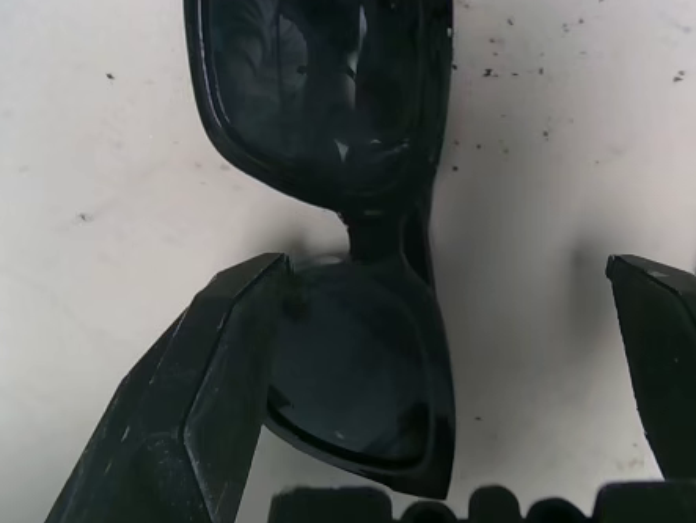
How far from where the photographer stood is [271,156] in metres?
0.12

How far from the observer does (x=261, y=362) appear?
4.35 inches

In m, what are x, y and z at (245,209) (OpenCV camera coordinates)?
(-0.023, -0.012, 0.139)

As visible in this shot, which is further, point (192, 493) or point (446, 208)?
point (446, 208)

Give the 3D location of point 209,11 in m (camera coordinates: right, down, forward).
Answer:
(-0.025, -0.046, 0.112)

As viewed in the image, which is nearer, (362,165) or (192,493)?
(192,493)

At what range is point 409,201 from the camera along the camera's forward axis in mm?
127

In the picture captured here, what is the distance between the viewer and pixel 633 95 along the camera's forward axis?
0.432 feet

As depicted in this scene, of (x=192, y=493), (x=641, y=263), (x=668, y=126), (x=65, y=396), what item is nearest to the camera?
(x=192, y=493)

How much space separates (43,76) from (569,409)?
0.15m

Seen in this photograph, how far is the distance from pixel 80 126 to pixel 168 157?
18 millimetres

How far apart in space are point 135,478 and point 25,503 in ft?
0.41

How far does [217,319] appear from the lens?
0.319 feet

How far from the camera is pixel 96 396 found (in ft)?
0.53

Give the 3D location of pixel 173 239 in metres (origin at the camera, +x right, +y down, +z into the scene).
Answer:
(-0.039, -0.005, 0.142)

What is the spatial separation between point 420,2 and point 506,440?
124 mm

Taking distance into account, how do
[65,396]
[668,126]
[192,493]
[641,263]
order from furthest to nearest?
[65,396] → [668,126] → [641,263] → [192,493]

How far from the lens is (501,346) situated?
162 mm

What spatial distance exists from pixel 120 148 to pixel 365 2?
0.196 ft

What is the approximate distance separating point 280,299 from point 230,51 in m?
0.05

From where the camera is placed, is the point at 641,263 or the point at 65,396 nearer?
the point at 641,263

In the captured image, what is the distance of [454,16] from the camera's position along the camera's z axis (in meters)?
0.12

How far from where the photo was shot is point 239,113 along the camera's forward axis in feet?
0.39
